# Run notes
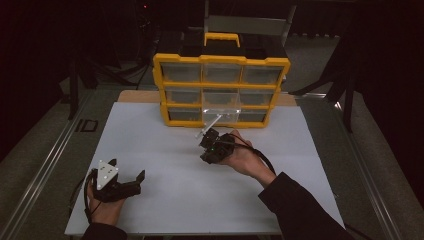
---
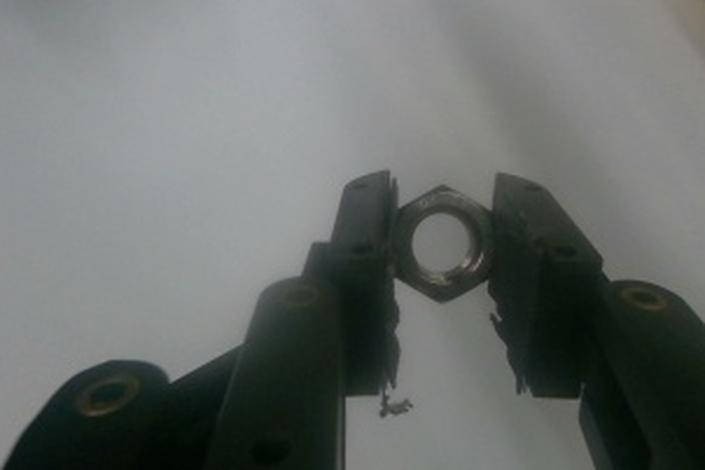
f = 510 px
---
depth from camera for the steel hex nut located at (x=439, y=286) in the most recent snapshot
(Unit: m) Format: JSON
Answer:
{"result_m": 0.091}
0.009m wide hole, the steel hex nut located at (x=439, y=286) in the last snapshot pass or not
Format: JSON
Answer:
{"result": false}
